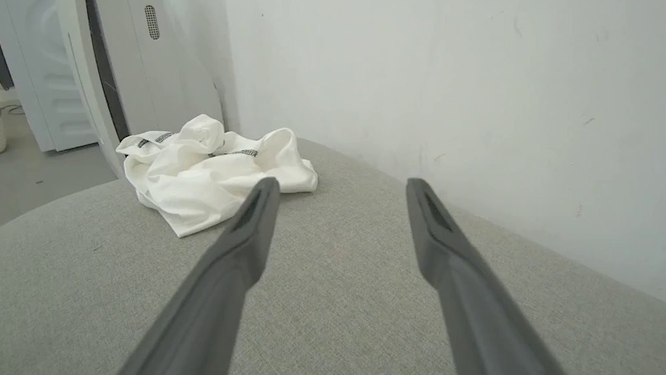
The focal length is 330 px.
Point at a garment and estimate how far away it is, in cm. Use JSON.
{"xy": [191, 177], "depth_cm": 37.9}
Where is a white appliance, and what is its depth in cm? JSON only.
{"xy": [147, 89], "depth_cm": 91.7}
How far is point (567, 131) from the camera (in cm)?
43.9
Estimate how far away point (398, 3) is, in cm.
57.0
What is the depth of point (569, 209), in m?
0.47
